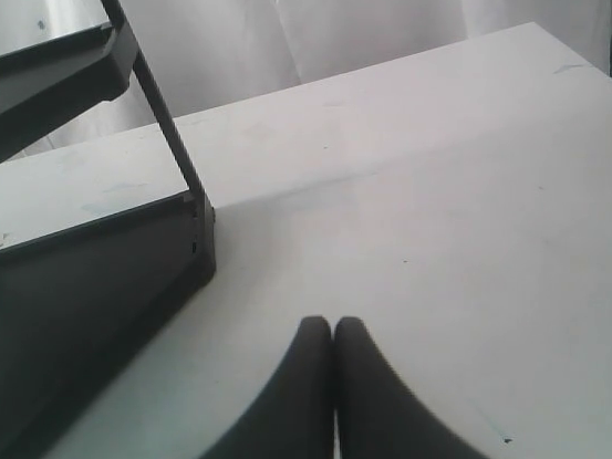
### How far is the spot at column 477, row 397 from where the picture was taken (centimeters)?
29.5 cm

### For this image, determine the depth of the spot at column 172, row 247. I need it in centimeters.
45.4 cm

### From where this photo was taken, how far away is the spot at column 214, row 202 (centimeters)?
53.2 cm

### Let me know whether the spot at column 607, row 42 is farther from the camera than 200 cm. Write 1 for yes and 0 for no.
0

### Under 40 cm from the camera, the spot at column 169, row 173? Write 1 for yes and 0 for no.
0

